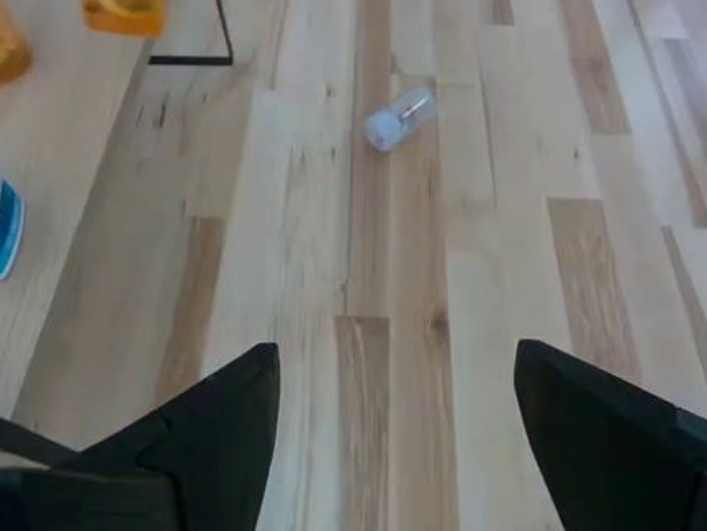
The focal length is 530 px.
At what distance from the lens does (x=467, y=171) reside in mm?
462

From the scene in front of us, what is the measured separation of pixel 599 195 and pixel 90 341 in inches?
16.55

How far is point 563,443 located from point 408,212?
1.185 ft

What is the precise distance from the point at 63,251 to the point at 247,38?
383mm

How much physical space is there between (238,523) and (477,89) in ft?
1.643

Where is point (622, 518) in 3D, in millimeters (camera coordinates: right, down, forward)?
(36, 34, 71)

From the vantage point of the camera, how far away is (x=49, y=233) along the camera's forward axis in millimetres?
248

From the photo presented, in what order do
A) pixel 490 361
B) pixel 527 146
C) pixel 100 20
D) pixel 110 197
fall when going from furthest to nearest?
1. pixel 527 146
2. pixel 110 197
3. pixel 490 361
4. pixel 100 20

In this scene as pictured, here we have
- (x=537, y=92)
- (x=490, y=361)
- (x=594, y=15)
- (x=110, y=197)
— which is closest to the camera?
(x=490, y=361)

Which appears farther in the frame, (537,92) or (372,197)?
(537,92)

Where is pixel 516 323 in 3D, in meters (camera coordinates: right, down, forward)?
(0.120, 0.043, 0.390)

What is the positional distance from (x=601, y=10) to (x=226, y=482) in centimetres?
65.5

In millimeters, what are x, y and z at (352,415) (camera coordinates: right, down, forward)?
(-1, 101, 355)

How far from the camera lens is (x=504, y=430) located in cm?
35.1

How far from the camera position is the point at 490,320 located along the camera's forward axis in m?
0.391

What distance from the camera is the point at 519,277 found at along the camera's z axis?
1.344ft

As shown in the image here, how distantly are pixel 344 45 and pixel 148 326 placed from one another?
344mm

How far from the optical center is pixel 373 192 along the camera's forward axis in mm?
449

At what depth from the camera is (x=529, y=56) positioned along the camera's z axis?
0.539 m

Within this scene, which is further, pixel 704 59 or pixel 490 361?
pixel 704 59

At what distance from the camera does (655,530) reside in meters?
0.064

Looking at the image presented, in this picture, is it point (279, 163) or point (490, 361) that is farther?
point (279, 163)

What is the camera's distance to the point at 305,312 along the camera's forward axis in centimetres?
39.3
